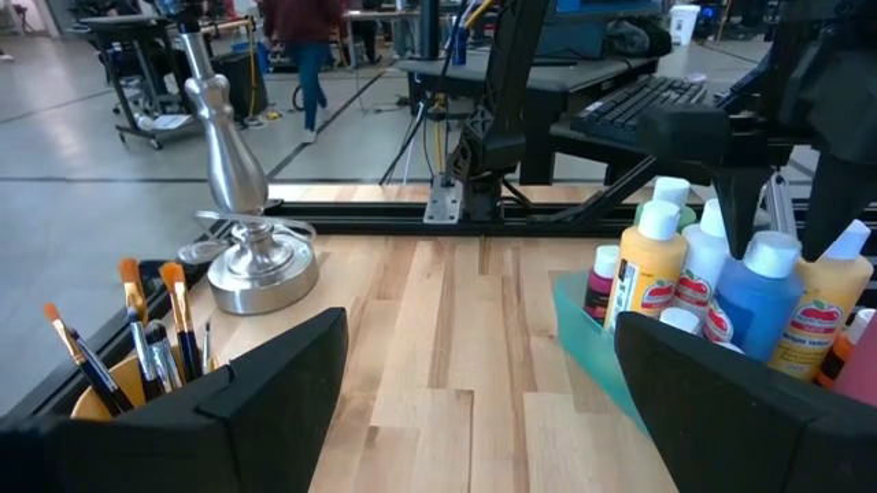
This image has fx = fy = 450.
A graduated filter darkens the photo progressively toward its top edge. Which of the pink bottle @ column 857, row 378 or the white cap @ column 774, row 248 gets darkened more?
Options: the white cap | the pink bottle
the white cap

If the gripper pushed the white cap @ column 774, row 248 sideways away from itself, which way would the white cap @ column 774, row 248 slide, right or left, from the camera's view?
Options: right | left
right

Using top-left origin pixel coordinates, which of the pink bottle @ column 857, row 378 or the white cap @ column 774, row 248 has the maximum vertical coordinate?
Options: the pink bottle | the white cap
the pink bottle

